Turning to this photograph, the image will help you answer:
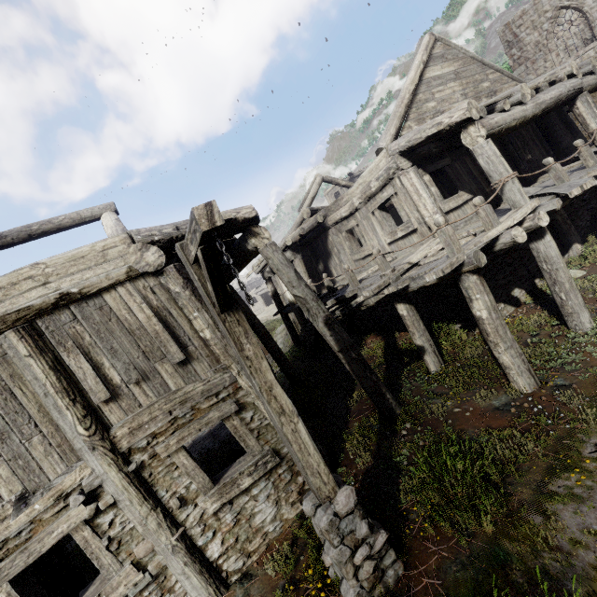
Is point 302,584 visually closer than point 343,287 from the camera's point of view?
Yes

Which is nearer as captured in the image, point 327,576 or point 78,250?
point 327,576

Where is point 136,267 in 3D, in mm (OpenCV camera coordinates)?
(-2798, -540, 5160)

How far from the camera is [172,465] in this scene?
488 centimetres

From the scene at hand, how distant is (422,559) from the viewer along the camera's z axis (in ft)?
12.4

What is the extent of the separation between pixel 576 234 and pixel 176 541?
13606mm

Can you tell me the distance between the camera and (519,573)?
3115 mm

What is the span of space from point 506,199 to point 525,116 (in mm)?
2407

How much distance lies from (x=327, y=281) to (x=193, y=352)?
608 cm

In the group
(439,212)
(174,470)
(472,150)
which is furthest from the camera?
(439,212)

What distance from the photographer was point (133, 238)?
534 centimetres

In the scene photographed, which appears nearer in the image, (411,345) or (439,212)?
(439,212)

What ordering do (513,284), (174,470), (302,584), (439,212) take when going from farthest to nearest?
1. (513,284)
2. (439,212)
3. (174,470)
4. (302,584)

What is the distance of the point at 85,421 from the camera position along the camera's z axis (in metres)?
4.49

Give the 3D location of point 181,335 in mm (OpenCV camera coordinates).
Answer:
(-2094, 659, 5340)

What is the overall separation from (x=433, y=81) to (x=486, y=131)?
195 inches

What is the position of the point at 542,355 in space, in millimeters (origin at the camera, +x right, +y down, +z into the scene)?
(5005, 1177, 6125)

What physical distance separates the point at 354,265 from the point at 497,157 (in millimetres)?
6578

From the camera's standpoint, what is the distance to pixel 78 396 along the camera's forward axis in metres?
4.57

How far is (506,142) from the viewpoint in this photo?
10031 mm

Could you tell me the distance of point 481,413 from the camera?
5543 mm

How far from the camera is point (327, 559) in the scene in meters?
3.94

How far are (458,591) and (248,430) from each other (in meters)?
3.50
